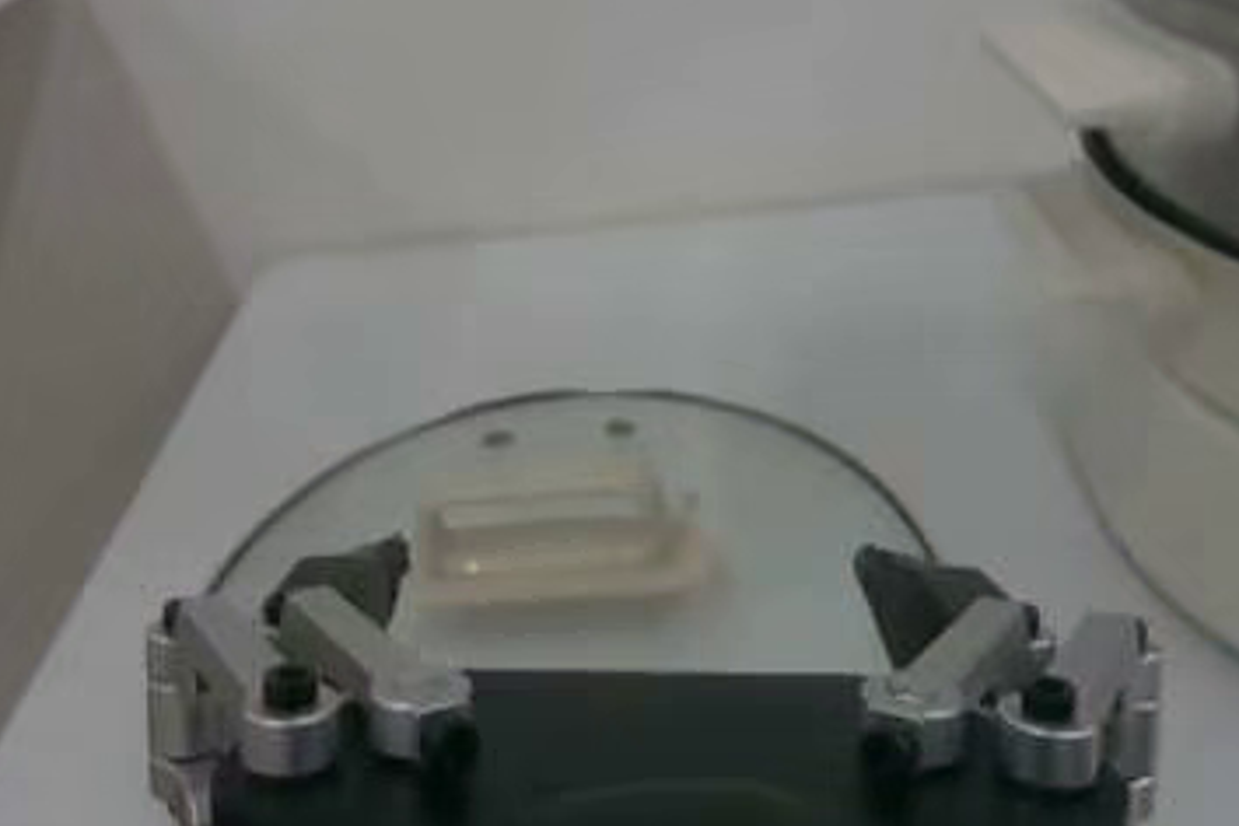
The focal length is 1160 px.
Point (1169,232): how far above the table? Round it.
About 15cm.
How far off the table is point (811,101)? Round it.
About 6cm.
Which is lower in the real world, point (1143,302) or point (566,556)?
Point (566,556).
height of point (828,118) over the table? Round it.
About 5cm.
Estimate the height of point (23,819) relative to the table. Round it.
About 0cm.
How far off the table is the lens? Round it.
About 31cm.
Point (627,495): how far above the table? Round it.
About 6cm.
